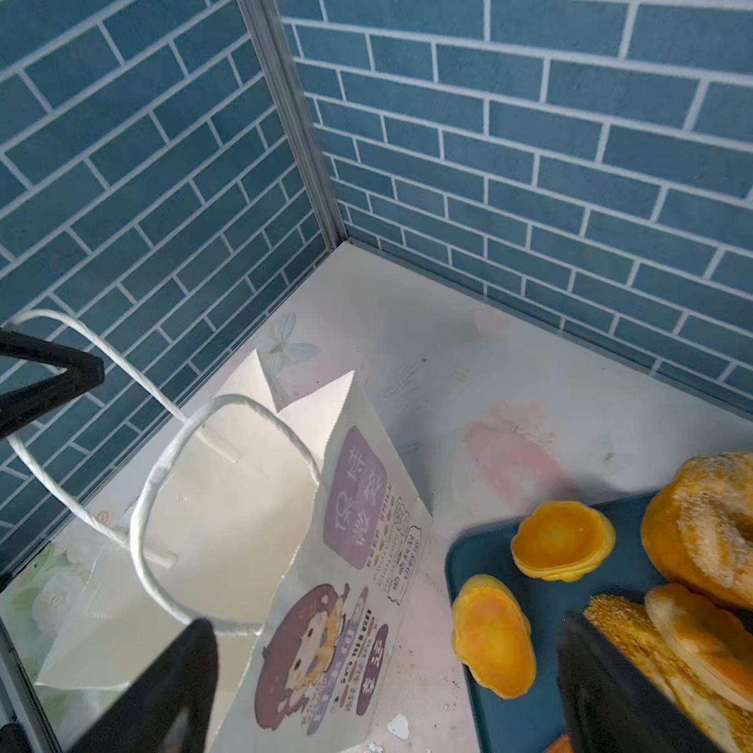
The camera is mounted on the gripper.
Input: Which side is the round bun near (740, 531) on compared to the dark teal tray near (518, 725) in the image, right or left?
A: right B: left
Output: A: right
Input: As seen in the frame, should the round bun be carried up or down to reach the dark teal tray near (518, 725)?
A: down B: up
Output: A: down
